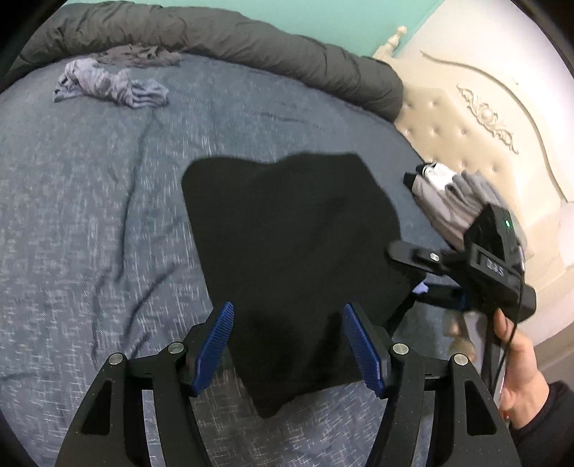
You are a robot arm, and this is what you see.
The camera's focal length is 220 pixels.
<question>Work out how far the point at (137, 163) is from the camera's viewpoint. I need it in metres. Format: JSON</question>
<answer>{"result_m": 0.204}</answer>
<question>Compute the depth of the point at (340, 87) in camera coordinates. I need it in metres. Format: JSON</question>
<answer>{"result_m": 0.695}</answer>
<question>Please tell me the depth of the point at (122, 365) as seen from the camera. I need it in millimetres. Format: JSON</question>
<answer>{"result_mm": 55}</answer>
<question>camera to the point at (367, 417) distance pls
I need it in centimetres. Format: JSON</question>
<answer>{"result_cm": 17.0}</answer>
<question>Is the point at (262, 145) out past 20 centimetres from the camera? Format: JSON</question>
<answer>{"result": true}</answer>
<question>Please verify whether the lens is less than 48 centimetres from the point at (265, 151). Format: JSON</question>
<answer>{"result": true}</answer>
